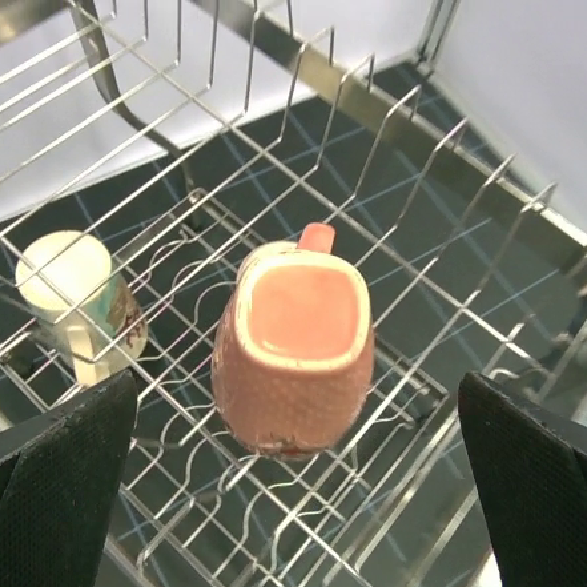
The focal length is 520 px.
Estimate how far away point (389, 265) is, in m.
0.674
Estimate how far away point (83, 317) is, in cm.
40.7
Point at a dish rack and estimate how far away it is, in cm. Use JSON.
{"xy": [302, 551], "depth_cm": 52.7}
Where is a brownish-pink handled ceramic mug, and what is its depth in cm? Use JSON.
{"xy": [294, 336], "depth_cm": 16.5}
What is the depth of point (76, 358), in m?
0.444
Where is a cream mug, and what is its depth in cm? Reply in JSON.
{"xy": [72, 262], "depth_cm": 42.1}
